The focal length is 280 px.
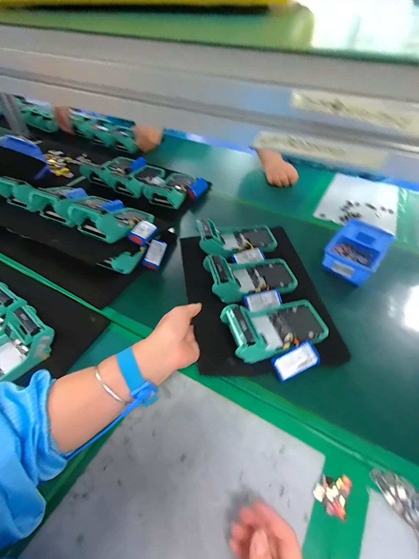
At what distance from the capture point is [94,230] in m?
0.534

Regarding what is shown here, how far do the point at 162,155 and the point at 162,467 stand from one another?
100.5 centimetres

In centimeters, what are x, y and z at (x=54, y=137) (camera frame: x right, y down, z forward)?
(-59.3, -54.3, 106.0)

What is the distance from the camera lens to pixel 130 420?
40.0 centimetres

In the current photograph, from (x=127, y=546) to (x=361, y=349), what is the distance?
0.507m

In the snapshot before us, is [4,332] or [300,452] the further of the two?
[4,332]

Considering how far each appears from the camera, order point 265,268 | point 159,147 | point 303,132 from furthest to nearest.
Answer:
point 159,147 > point 265,268 > point 303,132

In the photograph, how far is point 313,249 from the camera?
711 millimetres

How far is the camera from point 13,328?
45.2cm

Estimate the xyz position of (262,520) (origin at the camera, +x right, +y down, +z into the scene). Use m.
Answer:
(0.054, 0.246, 0.285)

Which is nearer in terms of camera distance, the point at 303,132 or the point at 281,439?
the point at 303,132

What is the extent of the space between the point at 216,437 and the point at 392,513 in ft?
0.744

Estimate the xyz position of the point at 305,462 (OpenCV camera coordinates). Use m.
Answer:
(0.129, 0.245, 0.371)

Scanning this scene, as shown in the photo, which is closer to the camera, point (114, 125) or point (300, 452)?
point (300, 452)

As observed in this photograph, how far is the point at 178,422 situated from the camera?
1.301 feet

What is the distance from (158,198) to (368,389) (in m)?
0.642

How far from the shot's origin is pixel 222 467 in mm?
362

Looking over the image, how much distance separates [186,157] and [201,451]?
3.322ft

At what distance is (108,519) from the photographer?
0.329 metres

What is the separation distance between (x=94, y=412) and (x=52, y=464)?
61mm

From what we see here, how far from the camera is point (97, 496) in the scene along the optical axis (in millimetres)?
341

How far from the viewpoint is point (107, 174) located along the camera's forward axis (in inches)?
28.81

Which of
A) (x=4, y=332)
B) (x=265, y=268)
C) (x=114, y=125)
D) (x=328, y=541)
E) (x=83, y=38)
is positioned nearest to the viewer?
(x=83, y=38)
